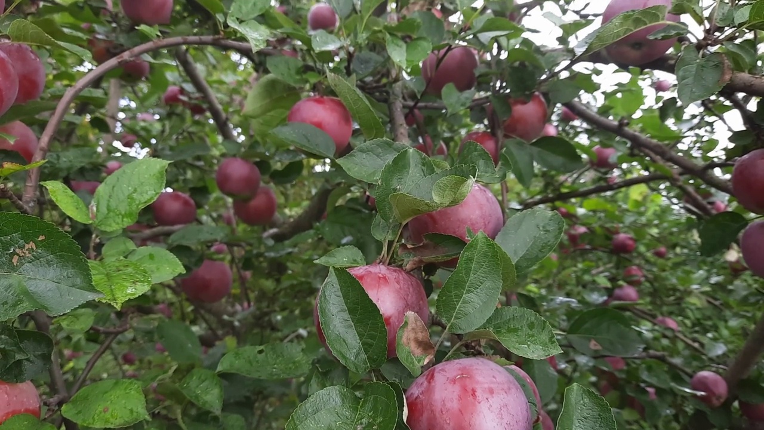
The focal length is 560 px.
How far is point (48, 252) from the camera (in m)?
0.347
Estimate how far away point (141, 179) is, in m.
0.434
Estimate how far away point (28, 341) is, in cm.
40.9
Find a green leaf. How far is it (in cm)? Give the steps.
Location: (351, 323)
Edges: (330, 268), (370, 369)
Apparent size = √((370 − 330)² + (369 − 268)²) = 109 px
Real size ≈ 6.6 cm
Depth = focal length × real size ÷ apparent size = 560 × 6.6 ÷ 109 = 33.9 cm
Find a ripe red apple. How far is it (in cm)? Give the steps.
Location: (387, 299)
Edges: (313, 313), (423, 291)
Apparent size = √((423 − 313)² + (313 − 291)²) = 112 px
Real size ≈ 7.5 cm
Depth = focal length × real size ÷ apparent size = 560 × 7.5 ÷ 112 = 37.5 cm
